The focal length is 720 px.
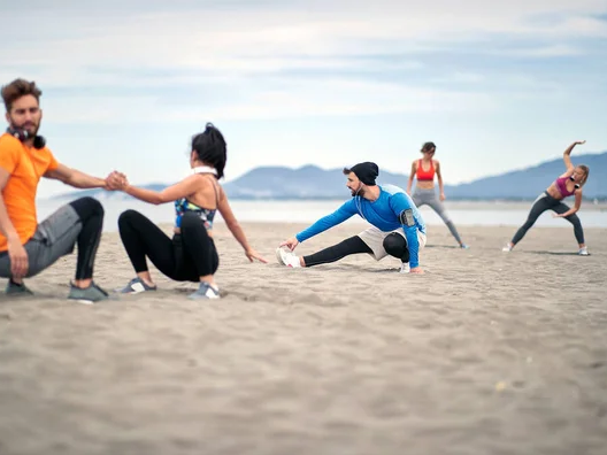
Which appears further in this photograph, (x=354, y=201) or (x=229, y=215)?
(x=354, y=201)

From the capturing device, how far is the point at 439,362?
4487mm

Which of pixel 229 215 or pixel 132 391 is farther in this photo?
pixel 229 215

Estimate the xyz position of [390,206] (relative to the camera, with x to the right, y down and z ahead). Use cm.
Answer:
(101, -25, 843)

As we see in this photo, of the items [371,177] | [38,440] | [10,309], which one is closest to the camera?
[38,440]

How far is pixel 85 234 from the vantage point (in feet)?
17.5

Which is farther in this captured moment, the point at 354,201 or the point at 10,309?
the point at 354,201

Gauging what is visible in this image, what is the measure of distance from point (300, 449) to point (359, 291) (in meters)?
3.58

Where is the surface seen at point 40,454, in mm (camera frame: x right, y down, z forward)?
(-1116, 964, 3051)

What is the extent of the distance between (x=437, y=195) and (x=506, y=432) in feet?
33.7

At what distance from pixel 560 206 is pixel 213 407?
10.2 meters

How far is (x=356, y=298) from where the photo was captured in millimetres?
6231

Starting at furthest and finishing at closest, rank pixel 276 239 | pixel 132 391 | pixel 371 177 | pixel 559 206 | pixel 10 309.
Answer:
pixel 276 239 → pixel 559 206 → pixel 371 177 → pixel 10 309 → pixel 132 391

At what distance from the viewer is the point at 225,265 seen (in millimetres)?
8916

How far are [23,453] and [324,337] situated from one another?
2.24 meters

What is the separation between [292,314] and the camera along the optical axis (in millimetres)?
5441

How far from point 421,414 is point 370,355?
0.86 meters

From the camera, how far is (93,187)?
5849mm

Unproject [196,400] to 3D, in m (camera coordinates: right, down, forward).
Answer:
(-0.55, 0.88, 3.67)

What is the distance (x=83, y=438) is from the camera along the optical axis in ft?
10.5

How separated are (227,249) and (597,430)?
333 inches

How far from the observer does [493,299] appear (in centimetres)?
659

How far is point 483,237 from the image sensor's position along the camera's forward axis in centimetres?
1800
